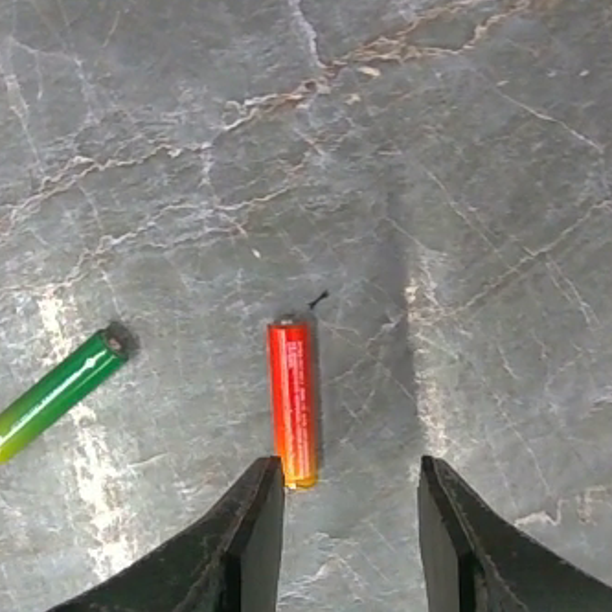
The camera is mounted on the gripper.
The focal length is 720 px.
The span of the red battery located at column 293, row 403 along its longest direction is four centimetres.
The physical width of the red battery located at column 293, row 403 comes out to one centimetre.
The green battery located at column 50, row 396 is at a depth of eighteen centimetres.
